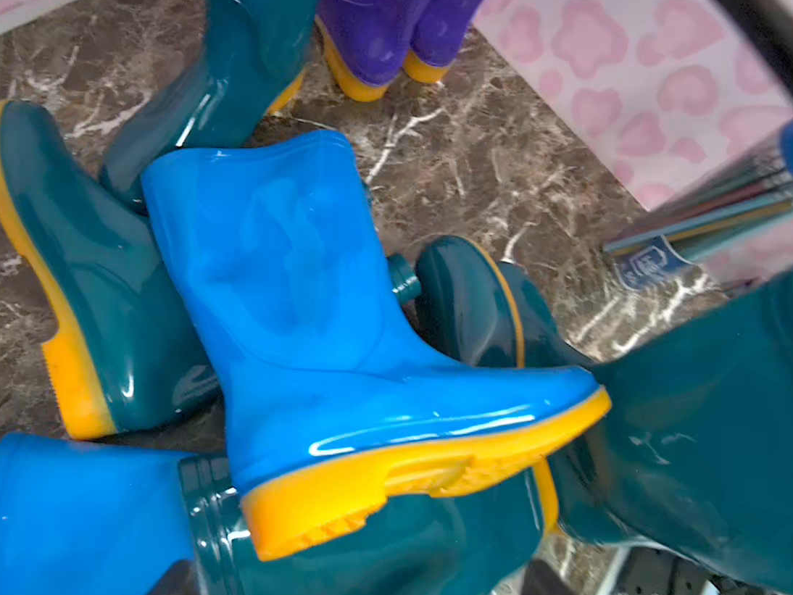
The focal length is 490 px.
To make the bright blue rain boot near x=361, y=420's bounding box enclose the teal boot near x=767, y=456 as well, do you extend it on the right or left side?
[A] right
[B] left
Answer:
A
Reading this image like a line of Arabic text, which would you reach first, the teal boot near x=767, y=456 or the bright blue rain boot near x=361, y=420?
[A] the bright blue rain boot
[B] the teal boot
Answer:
B
